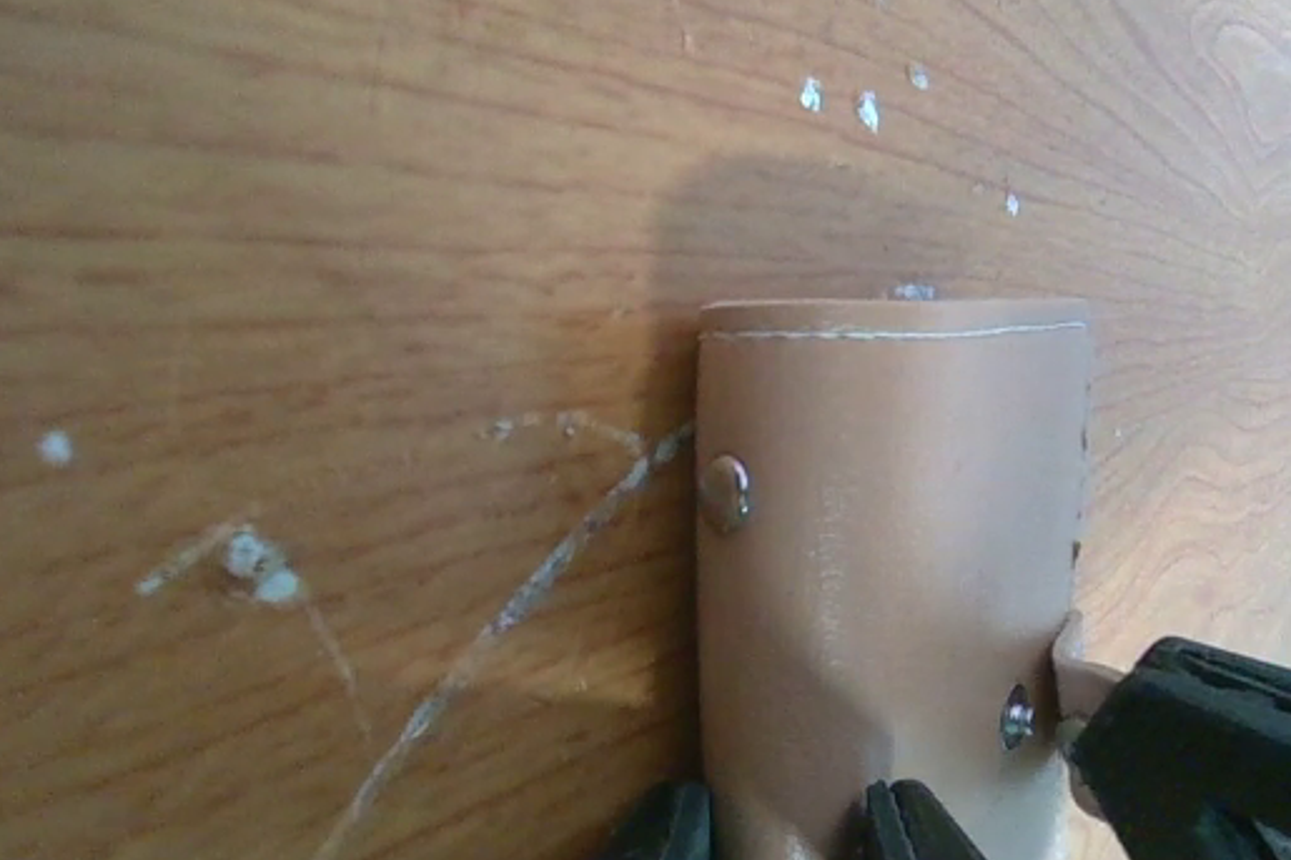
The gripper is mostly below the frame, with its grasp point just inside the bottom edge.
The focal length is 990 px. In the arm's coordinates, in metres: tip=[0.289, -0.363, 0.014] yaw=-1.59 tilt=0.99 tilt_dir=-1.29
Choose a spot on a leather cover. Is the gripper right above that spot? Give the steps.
Leather cover: pixel (888, 592)
Going straight down, the gripper lands at: (780, 843)
Gap right in the image ≈ 0.004 m
Gap up in the image ≈ 0.026 m
Image right, in the arm's axes = (cos(yaw), sin(yaw)) = (cos(-1.59), sin(-1.59)) = (-0.019, -1.000)
Image up, in the arm's axes = (-sin(yaw), cos(yaw)) = (1.000, -0.019)
Move = gap right × image right + gap up × image up = 0.004 × (-0.019, -1.000) + 0.026 × (1.000, -0.019) = (0.026, -0.004) m
Goal = tip + move = (0.289, -0.363) + (0.026, -0.004) = (0.315, -0.367) m
Distance to move = √(0.026² + (-0.004)²) = 0.026 m
Lined up (within 0.02 m)? 0.026 ≥ 0.02, so no
